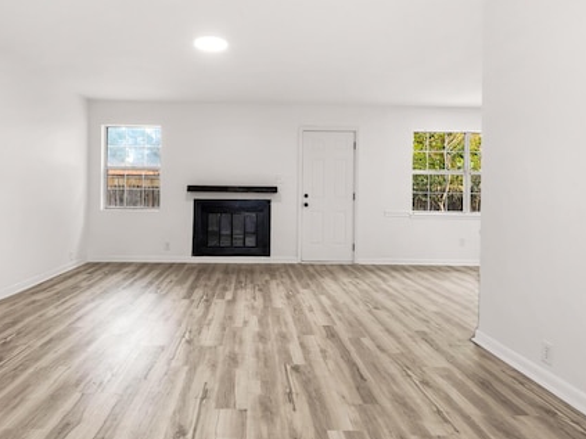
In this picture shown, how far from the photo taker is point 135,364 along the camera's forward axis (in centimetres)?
259

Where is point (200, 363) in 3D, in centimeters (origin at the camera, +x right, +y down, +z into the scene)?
(-60, 90, 265)

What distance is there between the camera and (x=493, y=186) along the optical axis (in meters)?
3.04

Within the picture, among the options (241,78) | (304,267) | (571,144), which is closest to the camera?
(571,144)

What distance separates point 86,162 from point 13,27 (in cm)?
305

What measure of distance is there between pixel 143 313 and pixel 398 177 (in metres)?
4.67

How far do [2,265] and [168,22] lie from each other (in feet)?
9.62

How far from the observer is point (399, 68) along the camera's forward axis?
15.4 feet

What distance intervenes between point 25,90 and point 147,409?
3955 mm

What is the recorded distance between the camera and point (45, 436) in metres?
1.78

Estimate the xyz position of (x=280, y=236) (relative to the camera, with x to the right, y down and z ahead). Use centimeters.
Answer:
(-22, 25, 665)

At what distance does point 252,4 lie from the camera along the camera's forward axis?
297cm

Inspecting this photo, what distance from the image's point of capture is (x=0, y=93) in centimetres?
385

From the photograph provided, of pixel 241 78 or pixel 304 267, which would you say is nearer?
pixel 241 78

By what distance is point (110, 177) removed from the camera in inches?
252

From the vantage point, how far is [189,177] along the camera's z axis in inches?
254

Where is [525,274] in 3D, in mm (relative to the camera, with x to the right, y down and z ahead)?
(1417, 330, 2713)

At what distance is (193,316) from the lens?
144 inches

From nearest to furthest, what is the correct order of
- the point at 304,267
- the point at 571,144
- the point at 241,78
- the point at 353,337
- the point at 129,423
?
1. the point at 129,423
2. the point at 571,144
3. the point at 353,337
4. the point at 241,78
5. the point at 304,267

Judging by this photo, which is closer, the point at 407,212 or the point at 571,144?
the point at 571,144

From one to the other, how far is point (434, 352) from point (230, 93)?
4295 mm

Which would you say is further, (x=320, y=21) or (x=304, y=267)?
(x=304, y=267)

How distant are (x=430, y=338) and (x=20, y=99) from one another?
4647 millimetres
